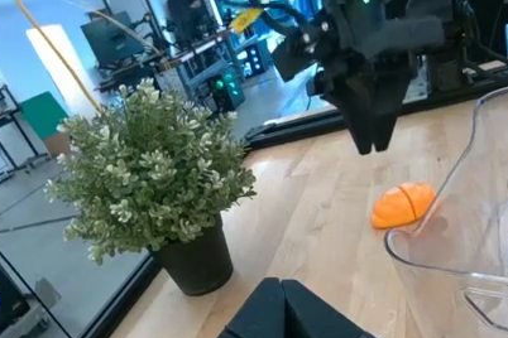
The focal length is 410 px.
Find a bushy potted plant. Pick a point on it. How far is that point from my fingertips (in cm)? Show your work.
Where the fingertips would meet: pixel (285, 301), depth ≈ 11.0 cm
Bushy potted plant: pixel (152, 180), depth ≈ 33.7 cm
Forward = object depth - fingertip depth = 33.7 - 11.0 = 22.7 cm
Right of the fingertips ≈ -8.8 cm
Down from the fingertips ≈ -5.9 cm
Total distance = √(forward² + right² + down²) = √(22.7² + (-8.8)² + (-5.9)²) = 25.1 cm
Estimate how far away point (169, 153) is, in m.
0.351
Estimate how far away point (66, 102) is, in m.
5.305
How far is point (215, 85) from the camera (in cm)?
473.9
